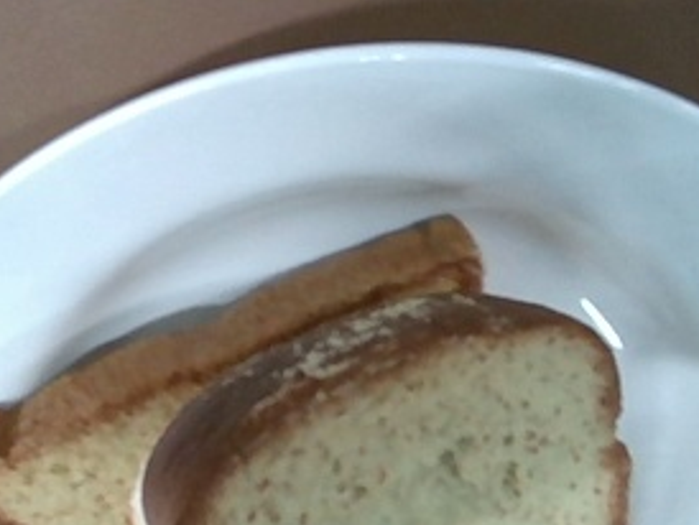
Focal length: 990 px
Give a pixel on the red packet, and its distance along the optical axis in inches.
Red packet not found
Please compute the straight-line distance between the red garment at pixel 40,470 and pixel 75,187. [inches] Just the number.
Red garment not visible
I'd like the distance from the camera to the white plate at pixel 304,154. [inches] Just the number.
7.2
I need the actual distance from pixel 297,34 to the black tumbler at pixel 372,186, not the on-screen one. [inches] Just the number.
Can't see any black tumbler
